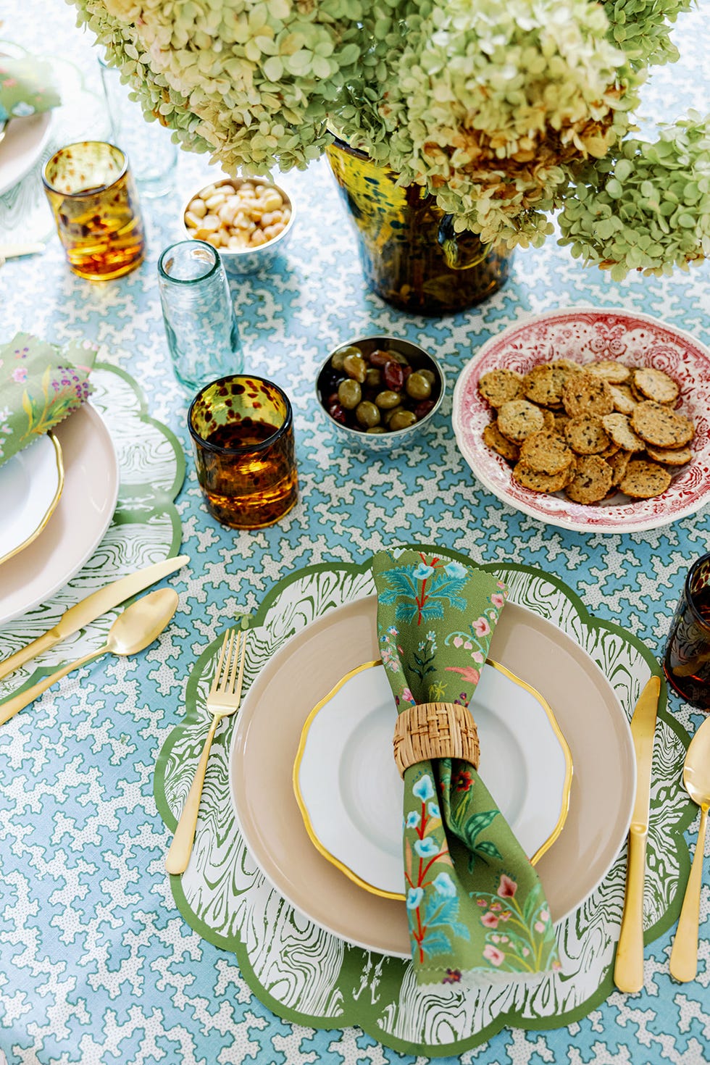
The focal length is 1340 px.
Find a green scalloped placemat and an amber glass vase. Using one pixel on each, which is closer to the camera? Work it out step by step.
Green scalloped placemat: pixel (363, 974), depth ≈ 90.9 cm
Amber glass vase: pixel (412, 242), depth ≈ 116.5 cm
Compare the depths: 90.9 < 116.5
Closer to the camera: green scalloped placemat
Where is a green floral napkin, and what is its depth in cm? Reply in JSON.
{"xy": [449, 792], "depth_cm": 88.2}
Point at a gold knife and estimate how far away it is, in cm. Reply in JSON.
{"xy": [637, 845], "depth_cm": 93.5}
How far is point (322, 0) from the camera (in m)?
0.81
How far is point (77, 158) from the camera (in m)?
1.29
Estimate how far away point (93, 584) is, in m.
1.10
